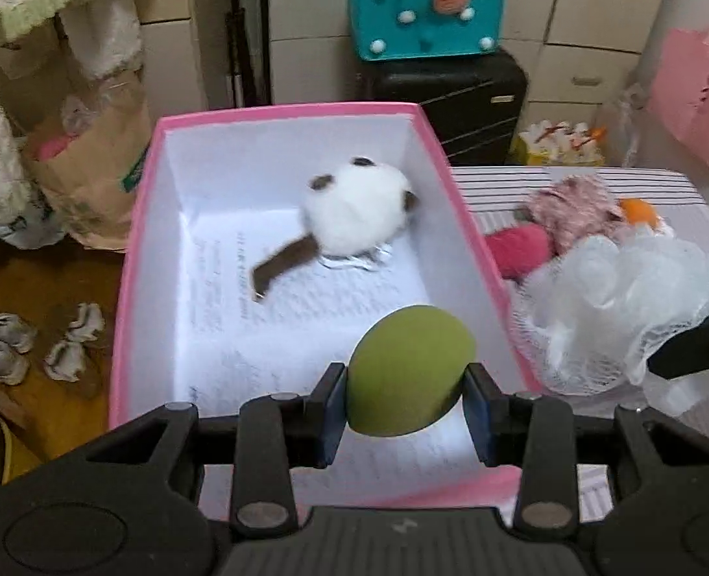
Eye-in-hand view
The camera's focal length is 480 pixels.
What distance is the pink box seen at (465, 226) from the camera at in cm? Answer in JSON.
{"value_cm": 29.6}

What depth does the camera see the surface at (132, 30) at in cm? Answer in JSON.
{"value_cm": 93.6}

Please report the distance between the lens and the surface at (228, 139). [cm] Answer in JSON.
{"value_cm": 36.1}

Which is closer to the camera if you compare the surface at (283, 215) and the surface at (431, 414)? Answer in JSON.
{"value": "surface at (431, 414)"}

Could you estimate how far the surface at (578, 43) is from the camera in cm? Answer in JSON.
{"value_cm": 105.9}

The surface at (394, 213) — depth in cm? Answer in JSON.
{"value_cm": 36.5}

